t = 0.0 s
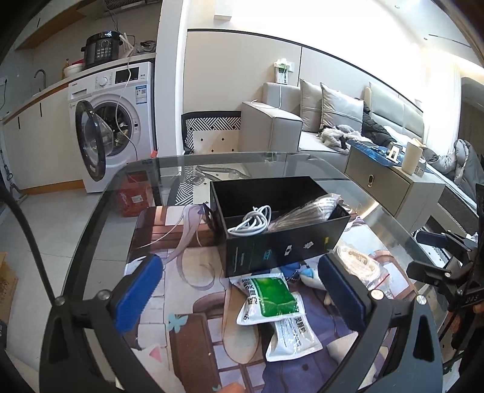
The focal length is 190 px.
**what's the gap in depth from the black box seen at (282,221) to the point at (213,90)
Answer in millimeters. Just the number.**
1128

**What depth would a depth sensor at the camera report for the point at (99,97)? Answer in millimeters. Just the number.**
726

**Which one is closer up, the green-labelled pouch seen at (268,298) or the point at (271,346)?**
point at (271,346)

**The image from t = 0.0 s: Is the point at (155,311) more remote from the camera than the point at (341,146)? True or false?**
false

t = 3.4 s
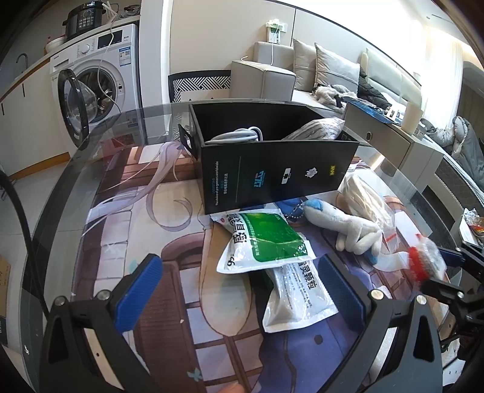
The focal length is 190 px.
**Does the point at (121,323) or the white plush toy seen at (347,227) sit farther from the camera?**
white plush toy seen at (347,227)

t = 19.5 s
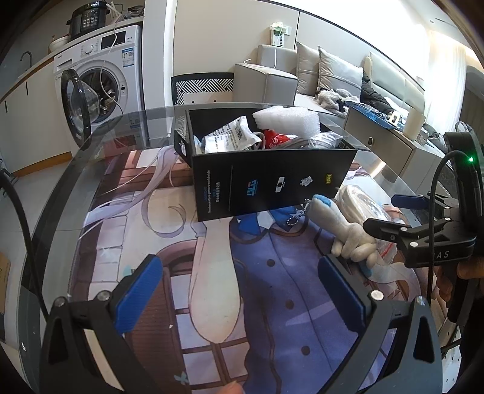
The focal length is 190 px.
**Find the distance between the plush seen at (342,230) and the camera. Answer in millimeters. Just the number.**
152

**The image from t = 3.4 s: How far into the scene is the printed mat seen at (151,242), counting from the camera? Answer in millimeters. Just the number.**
151

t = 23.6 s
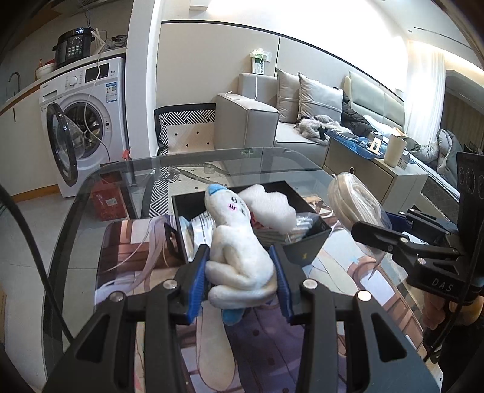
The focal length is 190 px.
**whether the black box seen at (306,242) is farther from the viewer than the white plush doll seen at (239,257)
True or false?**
true

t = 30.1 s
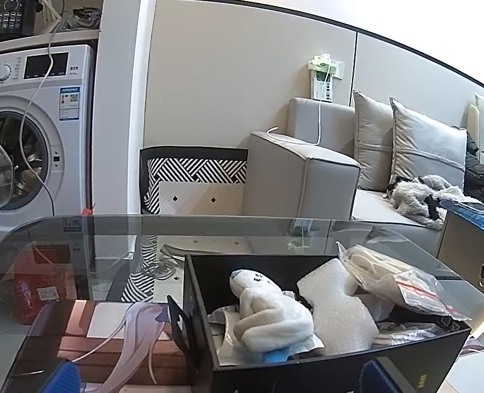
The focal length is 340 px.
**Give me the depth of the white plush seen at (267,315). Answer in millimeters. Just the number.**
168

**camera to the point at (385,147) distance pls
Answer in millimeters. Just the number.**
1471

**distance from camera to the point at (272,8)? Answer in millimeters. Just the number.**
1542

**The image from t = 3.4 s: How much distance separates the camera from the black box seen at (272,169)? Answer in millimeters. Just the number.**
165

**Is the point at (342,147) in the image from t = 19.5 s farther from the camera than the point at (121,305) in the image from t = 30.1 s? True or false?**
false

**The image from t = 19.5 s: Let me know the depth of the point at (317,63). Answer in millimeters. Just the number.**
1071

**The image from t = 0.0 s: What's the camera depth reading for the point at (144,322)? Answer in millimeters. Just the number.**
156

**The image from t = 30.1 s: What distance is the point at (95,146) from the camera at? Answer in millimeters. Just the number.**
1051

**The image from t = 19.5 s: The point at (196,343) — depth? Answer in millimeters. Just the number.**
101

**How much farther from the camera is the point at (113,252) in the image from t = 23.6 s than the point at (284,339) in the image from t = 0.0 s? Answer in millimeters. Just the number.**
80

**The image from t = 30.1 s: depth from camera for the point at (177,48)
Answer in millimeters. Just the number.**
1511

